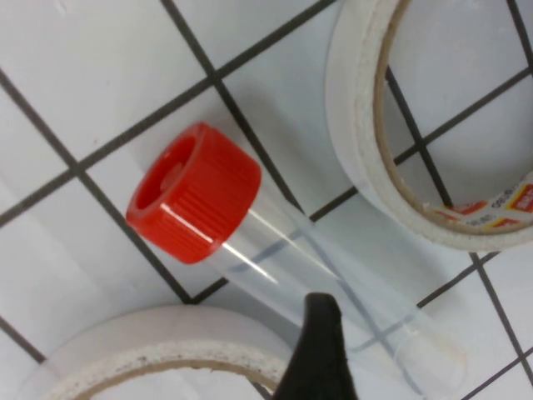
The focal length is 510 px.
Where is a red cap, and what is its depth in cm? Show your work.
Location: (198, 189)
Opposite edges: (161, 247), (231, 142)
Size in pixels = √((231 - 161)² + (247 - 142)²) = 126 px
True size ≈ 2.7 cm
Distance from the camera = focal length · true size / size in pixels = 510 · 2.7 / 126 = 10.9 cm
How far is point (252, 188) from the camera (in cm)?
10.5
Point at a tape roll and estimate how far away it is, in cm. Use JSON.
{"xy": [156, 341], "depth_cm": 12.1}
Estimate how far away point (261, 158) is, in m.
0.130
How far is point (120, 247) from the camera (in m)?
0.128
